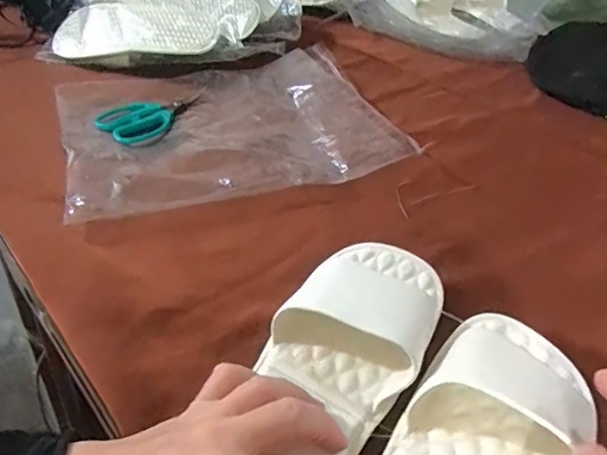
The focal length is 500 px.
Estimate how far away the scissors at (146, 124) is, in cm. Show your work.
Edges: (94, 120), (186, 110)
Physical size across the line of sight ≈ 11.6 cm
Size in the image = √((186 - 94)² + (120 - 110)²) = 93 px
Distance = focal length · physical size / size in the image = 500 · 11.6 / 93 = 62.4 cm
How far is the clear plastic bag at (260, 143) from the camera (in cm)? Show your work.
Edges: (64, 199), (416, 143)
Physical size across the line of sight ≈ 42.2 cm
Size in the image = √((416 - 64)² + (199 - 143)²) = 356 px
Distance = focal length · physical size / size in the image = 500 · 42.2 / 356 = 59.3 cm
